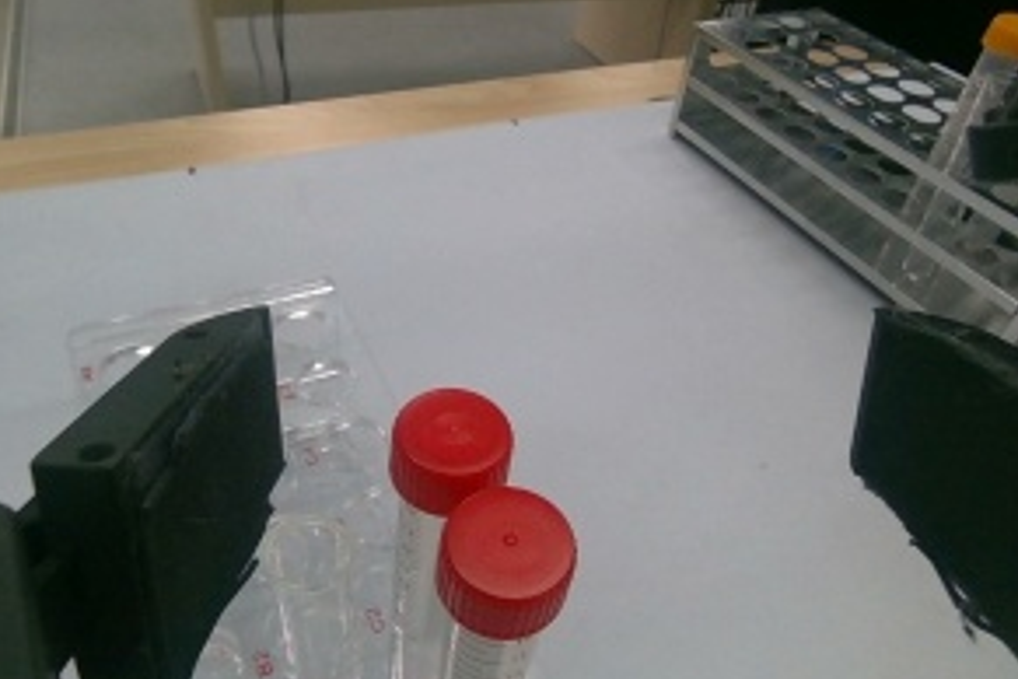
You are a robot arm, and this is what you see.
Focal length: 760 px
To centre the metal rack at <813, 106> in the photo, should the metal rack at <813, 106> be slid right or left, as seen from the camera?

Left.

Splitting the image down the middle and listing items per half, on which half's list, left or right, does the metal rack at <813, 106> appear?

Right.

